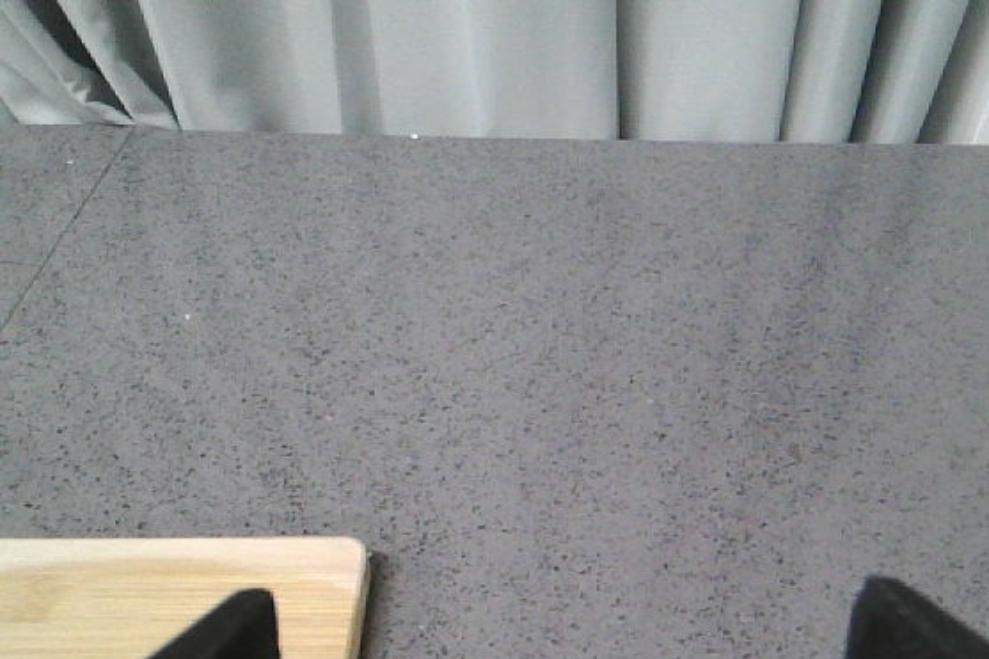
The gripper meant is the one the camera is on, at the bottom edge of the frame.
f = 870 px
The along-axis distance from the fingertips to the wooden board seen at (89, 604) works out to eighteen centimetres.
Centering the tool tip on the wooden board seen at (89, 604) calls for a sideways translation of eighteen centimetres to the left.
